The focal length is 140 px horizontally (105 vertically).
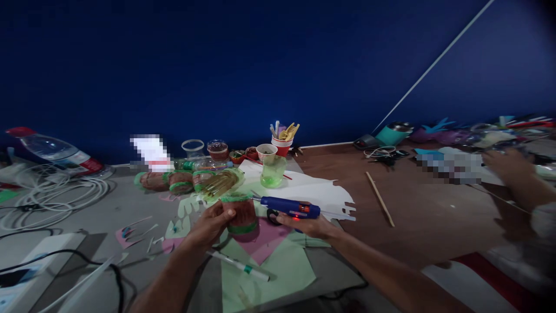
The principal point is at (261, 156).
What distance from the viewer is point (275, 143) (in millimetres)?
486

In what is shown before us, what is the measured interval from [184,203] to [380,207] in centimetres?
53.7

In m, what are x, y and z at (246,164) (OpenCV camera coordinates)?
(-0.054, 0.038, 0.485)

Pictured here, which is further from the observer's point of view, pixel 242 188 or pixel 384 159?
pixel 384 159

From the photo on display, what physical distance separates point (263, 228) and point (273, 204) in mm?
138

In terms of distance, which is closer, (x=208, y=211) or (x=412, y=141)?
(x=208, y=211)

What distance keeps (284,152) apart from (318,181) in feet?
0.58

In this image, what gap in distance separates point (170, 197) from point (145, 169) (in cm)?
20.2

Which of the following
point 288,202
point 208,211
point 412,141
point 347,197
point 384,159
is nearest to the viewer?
point 288,202

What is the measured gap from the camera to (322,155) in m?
0.56

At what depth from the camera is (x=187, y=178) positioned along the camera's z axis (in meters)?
0.40

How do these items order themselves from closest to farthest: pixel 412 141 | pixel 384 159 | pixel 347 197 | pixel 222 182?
pixel 222 182
pixel 347 197
pixel 384 159
pixel 412 141

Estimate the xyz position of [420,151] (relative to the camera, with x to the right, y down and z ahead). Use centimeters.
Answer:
(67.9, -2.9, 59.4)

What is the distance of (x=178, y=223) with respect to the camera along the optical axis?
336mm

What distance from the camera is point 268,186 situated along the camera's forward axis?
0.42 m

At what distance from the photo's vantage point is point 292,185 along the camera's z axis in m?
0.43

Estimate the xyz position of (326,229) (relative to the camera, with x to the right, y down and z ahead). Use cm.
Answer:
(11.0, 16.5, 23.7)

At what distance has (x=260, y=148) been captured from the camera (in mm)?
515

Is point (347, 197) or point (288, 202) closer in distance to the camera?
point (288, 202)

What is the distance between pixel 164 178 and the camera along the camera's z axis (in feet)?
1.30

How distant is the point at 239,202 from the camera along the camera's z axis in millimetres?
268

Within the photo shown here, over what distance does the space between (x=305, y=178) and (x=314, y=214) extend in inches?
9.30

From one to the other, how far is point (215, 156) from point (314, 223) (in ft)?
1.25
